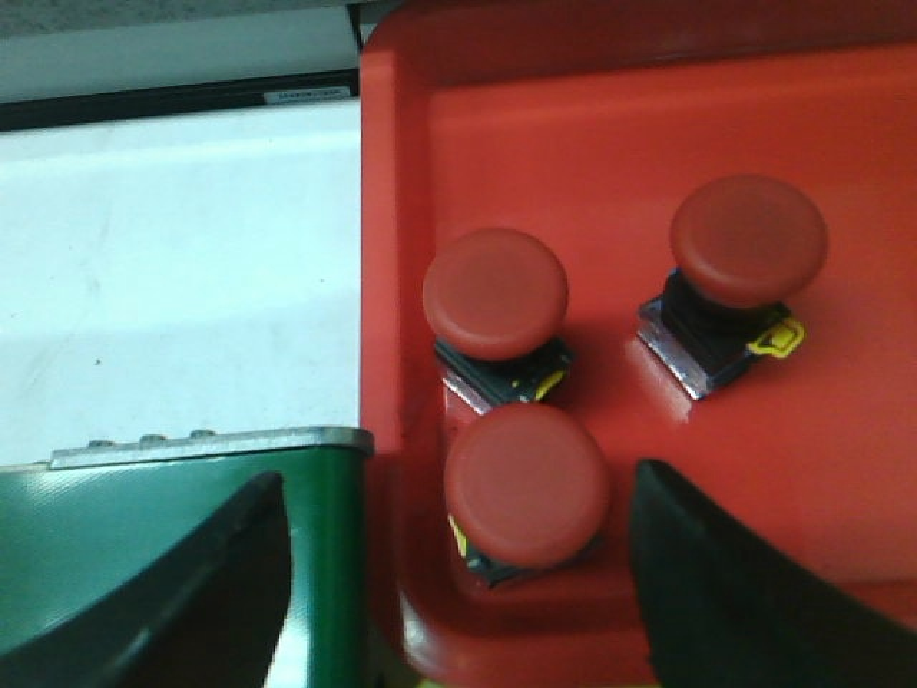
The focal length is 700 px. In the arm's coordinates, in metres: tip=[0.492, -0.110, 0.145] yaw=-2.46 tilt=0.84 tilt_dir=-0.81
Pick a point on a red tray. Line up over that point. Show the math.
Red tray: pixel (562, 121)
Going straight down, the gripper lands at: (492, 568)
Offset right in the image ≈ 0.033 m
Offset up in the image ≈ 0.188 m
Image right, in the arm's axes = (cos(yaw), sin(yaw)) = (cos(-2.46), sin(-2.46)) = (-0.777, -0.630)
Image up, in the arm's axes = (-sin(yaw), cos(yaw)) = (0.630, -0.777)
Move = offset right × image right + offset up × image up = 0.033 × (-0.777, -0.630) + 0.188 × (0.630, -0.777) = (0.093, -0.167) m
New position = tip + move = (0.492, -0.110) + (0.093, -0.167) = (0.585, -0.277) m
Distance to move = √(0.093² + (-0.167)²) = 0.191 m
Lined up before the move (within 0.02 m)? 0.191 ≥ 0.02, so no
